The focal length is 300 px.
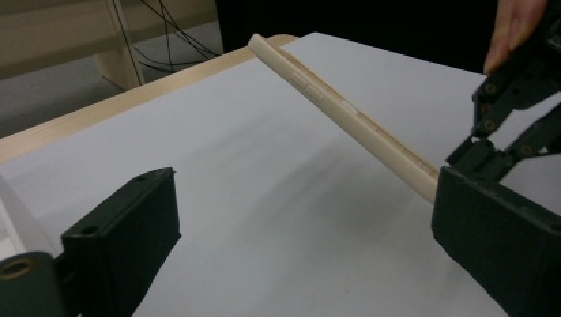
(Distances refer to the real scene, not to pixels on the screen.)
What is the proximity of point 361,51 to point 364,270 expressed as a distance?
44.6 cm

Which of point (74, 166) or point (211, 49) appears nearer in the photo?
point (74, 166)

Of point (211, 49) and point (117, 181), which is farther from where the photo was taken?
point (211, 49)

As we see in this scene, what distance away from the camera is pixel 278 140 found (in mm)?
353

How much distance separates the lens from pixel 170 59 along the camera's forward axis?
6.802 ft

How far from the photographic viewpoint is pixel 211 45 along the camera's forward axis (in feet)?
7.342

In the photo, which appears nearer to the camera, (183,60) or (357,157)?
(357,157)

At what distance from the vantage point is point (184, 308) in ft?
0.672

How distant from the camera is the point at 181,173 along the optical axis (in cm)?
31.0

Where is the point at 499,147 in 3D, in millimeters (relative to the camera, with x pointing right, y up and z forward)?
(252, 13, 337)

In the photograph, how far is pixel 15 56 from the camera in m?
1.278

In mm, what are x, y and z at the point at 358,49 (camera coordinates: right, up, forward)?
(149, 207, 559)

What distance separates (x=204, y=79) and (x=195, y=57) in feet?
5.939

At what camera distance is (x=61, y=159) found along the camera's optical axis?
326 mm

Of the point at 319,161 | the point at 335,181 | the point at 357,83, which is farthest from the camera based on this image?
the point at 357,83

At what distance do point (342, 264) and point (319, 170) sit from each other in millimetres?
108

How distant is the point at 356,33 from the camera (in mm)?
1129

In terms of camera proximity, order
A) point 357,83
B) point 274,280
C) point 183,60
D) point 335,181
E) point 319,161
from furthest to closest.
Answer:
1. point 183,60
2. point 357,83
3. point 319,161
4. point 335,181
5. point 274,280

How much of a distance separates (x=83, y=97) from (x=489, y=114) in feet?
7.043

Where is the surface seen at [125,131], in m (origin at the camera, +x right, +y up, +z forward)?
(-0.193, 0.034, 0.368)

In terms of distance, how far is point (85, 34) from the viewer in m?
1.413

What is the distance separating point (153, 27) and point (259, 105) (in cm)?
150.9

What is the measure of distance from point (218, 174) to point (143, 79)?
65.85 inches
